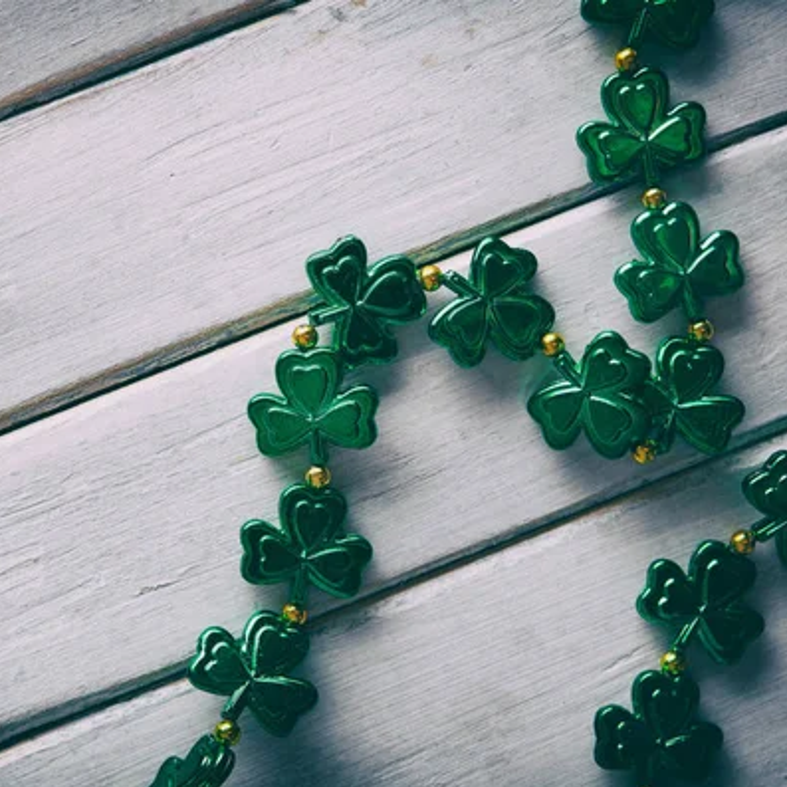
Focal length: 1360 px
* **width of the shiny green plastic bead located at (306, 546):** 25 millimetres.
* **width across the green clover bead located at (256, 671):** 25 millimetres.
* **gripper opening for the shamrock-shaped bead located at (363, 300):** 24 millimetres.
